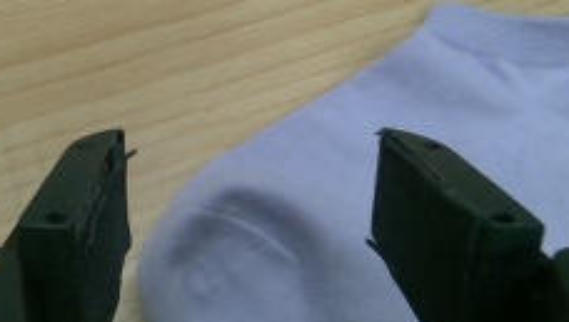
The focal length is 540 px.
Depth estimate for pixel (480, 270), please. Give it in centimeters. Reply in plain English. Pixel (480, 270) is at a depth of 7.7 cm.
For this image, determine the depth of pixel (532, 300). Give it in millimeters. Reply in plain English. The range from the camera to pixel (532, 300) is 77 mm.
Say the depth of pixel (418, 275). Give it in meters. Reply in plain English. Pixel (418, 275) is at a depth of 0.093 m.
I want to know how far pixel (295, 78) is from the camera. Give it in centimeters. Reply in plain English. From the lens, pixel (295, 78) is about 18.5 cm away.
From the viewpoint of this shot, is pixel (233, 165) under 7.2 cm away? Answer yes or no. no
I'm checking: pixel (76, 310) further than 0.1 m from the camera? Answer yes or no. no
